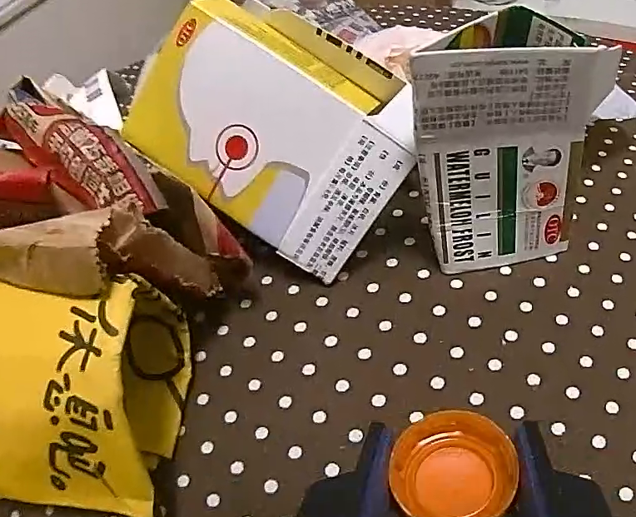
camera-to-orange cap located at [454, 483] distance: 10.9 cm.
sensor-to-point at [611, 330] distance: 13.5 cm.
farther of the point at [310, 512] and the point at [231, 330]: The point at [231, 330].
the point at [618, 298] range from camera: 14.2 cm.
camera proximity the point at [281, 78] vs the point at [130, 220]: The point at [130, 220].
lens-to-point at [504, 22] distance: 14.2 cm.
